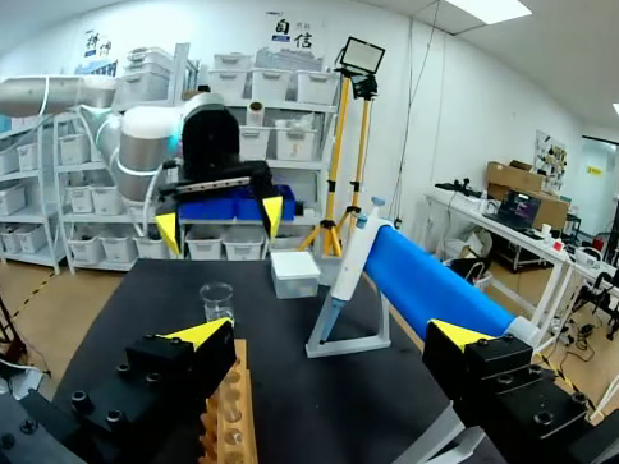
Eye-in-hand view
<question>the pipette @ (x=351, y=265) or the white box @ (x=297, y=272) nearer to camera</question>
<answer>pipette</answer>
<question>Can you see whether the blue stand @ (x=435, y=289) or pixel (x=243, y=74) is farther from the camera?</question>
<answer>pixel (x=243, y=74)</answer>
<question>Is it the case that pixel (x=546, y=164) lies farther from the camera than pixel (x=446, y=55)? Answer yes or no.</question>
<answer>yes</answer>
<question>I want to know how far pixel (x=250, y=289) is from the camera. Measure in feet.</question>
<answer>2.2</answer>
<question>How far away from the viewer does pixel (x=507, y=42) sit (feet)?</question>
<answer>5.9</answer>
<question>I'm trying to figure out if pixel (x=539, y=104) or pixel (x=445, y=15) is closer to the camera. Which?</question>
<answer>pixel (x=445, y=15)</answer>
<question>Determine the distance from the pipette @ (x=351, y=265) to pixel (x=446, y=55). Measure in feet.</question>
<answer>10.0</answer>
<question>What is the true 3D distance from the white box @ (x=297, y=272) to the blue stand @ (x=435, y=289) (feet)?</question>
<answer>1.4</answer>
